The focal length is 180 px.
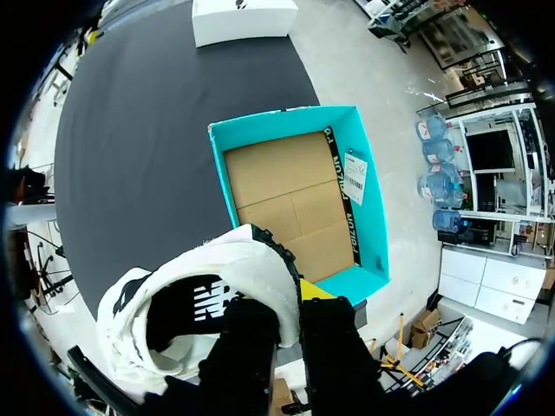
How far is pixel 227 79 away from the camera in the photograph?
370 millimetres

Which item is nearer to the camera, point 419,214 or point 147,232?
point 147,232

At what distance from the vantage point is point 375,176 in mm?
331

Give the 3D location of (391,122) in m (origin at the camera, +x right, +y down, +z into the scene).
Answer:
(1.045, -0.940, 1.507)

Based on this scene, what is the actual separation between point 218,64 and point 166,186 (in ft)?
1.214

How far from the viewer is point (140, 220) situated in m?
0.337

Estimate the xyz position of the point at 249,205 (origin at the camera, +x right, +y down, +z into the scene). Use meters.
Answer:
(-0.095, -0.017, 0.411)

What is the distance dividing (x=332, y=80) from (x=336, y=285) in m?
1.658

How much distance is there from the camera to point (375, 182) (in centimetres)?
33.5

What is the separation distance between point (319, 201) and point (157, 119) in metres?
0.486

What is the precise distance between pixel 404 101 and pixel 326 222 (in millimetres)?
2187

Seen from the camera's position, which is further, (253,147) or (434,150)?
(434,150)

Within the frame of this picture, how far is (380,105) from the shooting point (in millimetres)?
1459

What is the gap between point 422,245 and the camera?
1.758 metres

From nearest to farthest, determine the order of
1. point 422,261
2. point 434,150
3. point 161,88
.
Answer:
point 161,88 → point 434,150 → point 422,261

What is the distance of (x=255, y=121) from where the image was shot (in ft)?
0.912

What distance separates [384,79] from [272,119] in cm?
215.9

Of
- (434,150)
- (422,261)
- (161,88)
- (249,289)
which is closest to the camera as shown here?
(249,289)

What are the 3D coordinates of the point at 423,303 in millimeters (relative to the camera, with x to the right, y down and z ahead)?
(1979, 1347, 1923)

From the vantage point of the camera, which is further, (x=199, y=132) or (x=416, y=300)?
(x=416, y=300)

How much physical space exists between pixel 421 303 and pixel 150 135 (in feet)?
10.254

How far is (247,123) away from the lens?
27.5 centimetres

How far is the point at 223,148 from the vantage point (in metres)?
0.366
